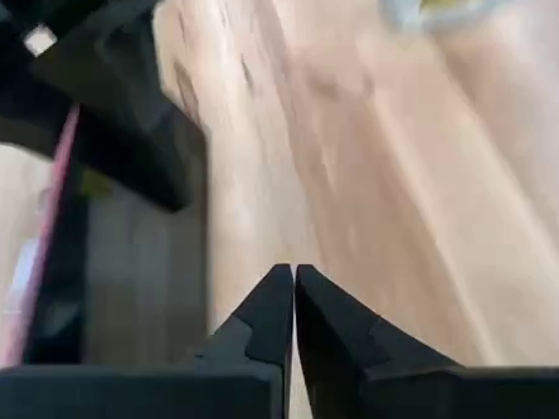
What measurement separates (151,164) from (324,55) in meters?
0.163

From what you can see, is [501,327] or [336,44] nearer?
[501,327]

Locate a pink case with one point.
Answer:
(91, 272)

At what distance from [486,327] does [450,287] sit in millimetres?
20

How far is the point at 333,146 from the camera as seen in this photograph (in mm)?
225

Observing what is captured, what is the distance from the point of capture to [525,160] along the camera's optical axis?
210 mm

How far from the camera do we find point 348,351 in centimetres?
6.3

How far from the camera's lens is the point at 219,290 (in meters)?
0.185

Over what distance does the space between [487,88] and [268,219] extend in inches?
5.84

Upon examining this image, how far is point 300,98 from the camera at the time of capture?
0.809 feet

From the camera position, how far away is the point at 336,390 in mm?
69

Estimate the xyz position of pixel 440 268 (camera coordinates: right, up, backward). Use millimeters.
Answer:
(70, -26, -183)

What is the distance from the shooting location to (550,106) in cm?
22.7

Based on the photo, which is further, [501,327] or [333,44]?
[333,44]

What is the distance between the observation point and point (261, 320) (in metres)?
0.072

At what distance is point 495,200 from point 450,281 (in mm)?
50

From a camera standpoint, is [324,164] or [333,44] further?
[333,44]

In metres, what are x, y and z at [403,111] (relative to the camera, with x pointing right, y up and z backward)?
(0.070, 0.055, -0.234)
